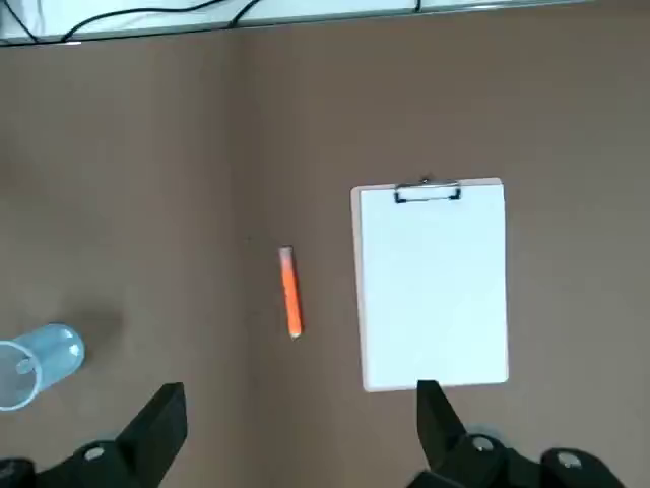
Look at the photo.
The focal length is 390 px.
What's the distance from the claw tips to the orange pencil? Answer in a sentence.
The orange pencil lies roughly 0.433 m from the fingertips.
